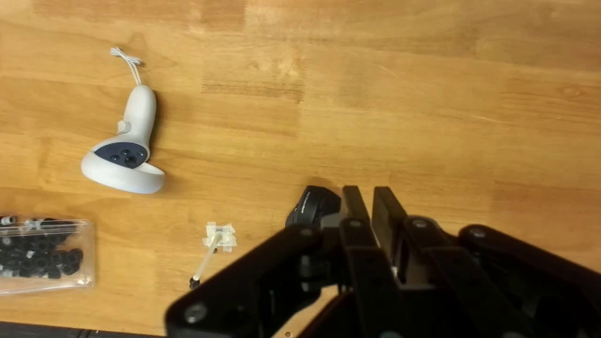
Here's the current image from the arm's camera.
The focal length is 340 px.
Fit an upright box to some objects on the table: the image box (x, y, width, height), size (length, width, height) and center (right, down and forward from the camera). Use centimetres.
- white VR controller: [81, 85, 84, 109], [13.0, 7.7, 9.2], [-21.8, -3.5, 43.5] cm

